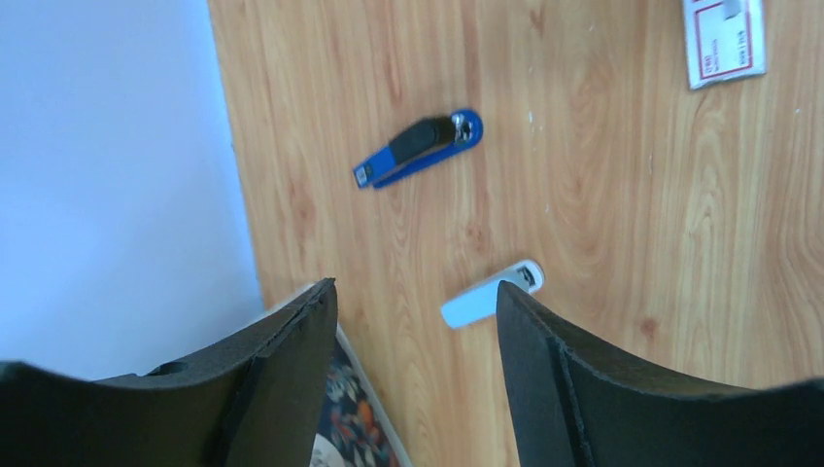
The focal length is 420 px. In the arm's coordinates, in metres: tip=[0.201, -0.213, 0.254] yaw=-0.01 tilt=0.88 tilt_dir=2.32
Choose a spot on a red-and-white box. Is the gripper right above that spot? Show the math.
Red-and-white box: at (725, 34)
Where the gripper would land: (611, 192)
Error right in the image ~ 0.056 m
Error up in the image ~ 0.109 m
Image right, in the arm's axes = (cos(yaw), sin(yaw)) = (cos(-0.01), sin(-0.01)) = (1.000, -0.010)
Image up, in the arm's axes = (-sin(yaw), cos(yaw)) = (0.010, 1.000)
Move = error right * image right + error up * image up = 0.056 * (1.000, -0.010) + 0.109 * (0.010, 1.000) = (0.057, 0.108) m
New position = tip + move = (0.201, -0.213) + (0.057, 0.108) = (0.258, -0.105) m
Length of the move = sqrt(0.057**2 + 0.108**2) = 0.122 m
Lined up (within 0.02 m)? 0.122 >= 0.02, so no
